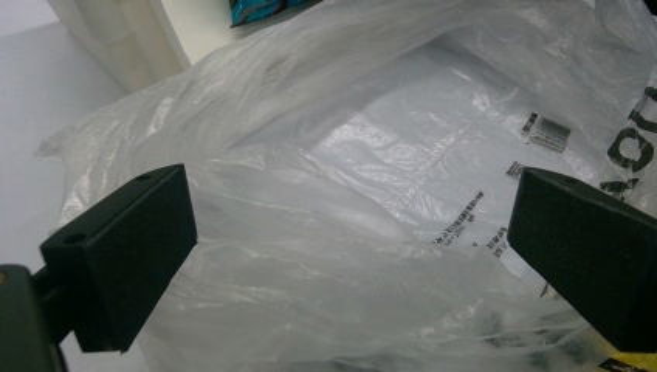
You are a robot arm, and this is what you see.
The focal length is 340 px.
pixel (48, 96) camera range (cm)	23
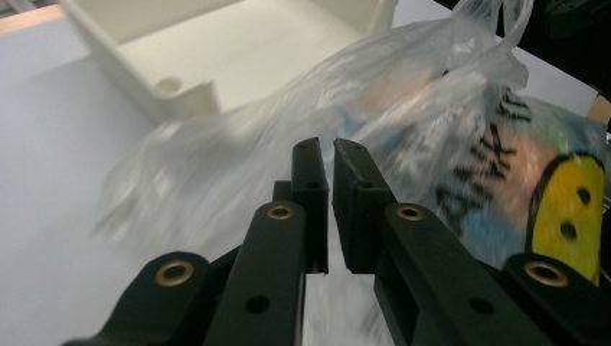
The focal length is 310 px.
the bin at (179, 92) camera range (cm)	20
